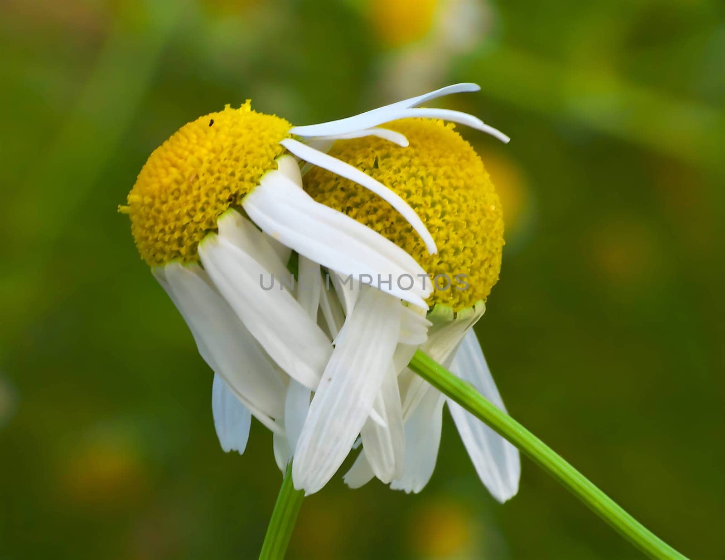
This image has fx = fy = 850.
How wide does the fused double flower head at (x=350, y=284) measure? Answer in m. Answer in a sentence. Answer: The width of the fused double flower head at (x=350, y=284) is 0.017 m.
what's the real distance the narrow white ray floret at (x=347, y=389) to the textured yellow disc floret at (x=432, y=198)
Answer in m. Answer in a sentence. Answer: The direct distance between the narrow white ray floret at (x=347, y=389) and the textured yellow disc floret at (x=432, y=198) works out to 0.009 m.
